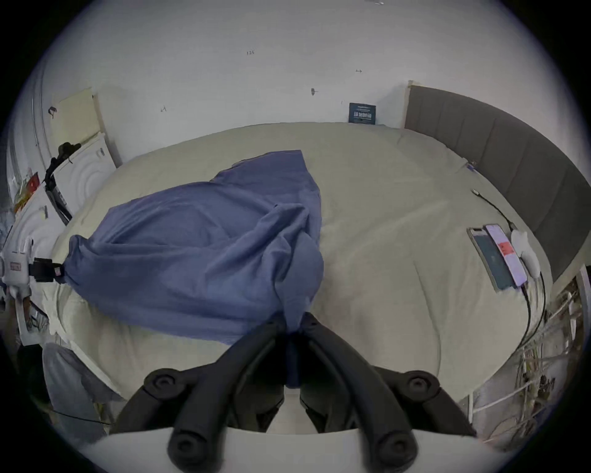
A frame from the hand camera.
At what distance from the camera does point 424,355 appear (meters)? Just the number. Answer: 0.125
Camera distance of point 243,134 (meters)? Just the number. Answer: 0.696
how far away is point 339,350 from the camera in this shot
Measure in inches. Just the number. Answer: 2.5
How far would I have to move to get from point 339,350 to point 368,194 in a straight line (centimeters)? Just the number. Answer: 29.7
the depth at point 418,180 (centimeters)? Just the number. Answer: 33.7
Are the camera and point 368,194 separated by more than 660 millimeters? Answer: No.
